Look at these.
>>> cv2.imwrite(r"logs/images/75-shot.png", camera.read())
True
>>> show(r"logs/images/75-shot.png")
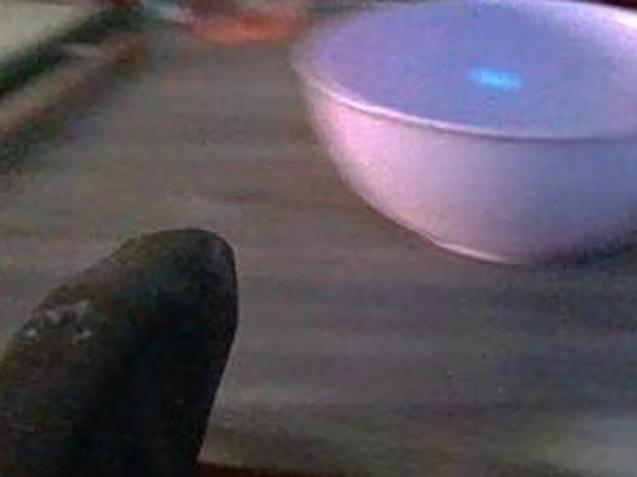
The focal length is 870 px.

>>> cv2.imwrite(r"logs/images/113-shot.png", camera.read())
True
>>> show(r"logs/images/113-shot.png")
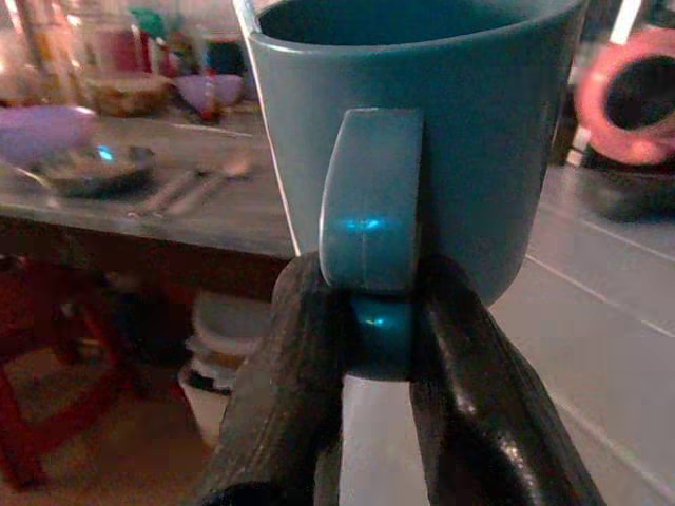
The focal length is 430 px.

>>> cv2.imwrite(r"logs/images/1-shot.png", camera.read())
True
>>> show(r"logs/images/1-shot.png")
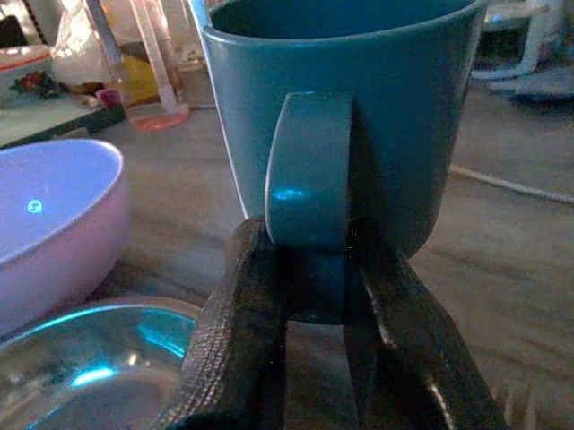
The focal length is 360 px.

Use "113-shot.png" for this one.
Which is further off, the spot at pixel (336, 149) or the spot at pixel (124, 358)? the spot at pixel (124, 358)
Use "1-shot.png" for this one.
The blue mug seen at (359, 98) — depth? 0.080 m
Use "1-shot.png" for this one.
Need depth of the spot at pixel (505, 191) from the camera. 0.239 m
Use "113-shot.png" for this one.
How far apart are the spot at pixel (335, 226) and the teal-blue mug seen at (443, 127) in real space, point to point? 0.035 m
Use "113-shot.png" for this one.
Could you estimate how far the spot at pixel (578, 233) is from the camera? 0.396 m
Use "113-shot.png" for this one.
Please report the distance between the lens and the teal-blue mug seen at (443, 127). 0.087 m
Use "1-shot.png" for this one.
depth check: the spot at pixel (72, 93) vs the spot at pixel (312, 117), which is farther the spot at pixel (72, 93)
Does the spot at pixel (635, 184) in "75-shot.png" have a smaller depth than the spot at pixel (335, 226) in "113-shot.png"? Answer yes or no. no
